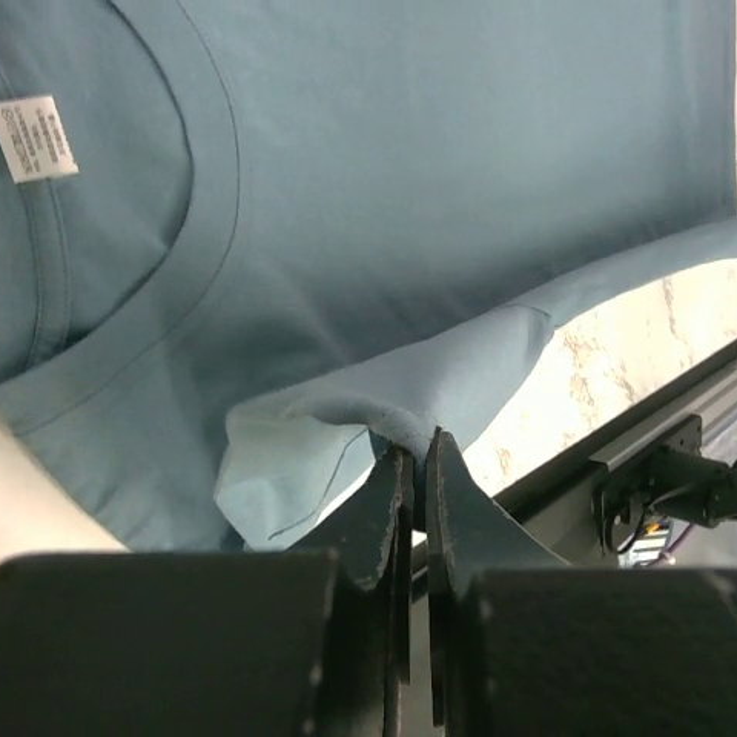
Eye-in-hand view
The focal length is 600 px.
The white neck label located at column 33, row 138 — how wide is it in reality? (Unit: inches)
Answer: 0.9 in
